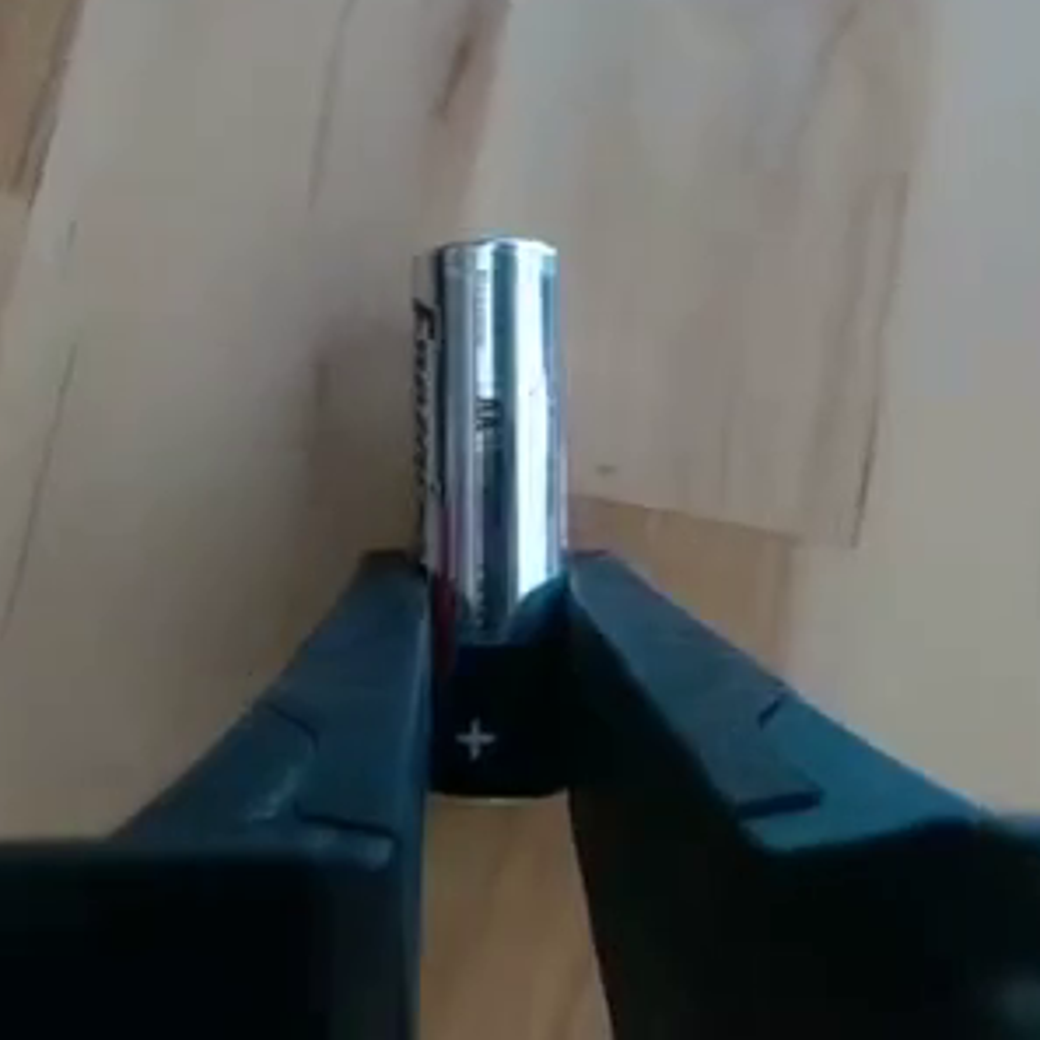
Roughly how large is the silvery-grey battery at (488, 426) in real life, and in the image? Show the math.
Actual size ~ 3.2 cm
Opposite edges: (481, 243), (497, 642)
Size in the image = sqrt((497 - 481)**2 + (642 - 243)**2) = 399 px
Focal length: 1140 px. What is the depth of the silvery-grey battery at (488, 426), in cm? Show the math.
Distance from the camera = focal length * actual size / size in the image = 1140 * 3.2 / 399 = 9.1 cm
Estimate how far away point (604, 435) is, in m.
0.097
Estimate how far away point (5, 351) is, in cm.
9.9
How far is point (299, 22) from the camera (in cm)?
10.0
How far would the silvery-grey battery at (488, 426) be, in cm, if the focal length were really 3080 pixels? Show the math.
Distance from the camera = focal length * actual size / size in the image = 3080 * 3.2 / 399 = 24.7 cm
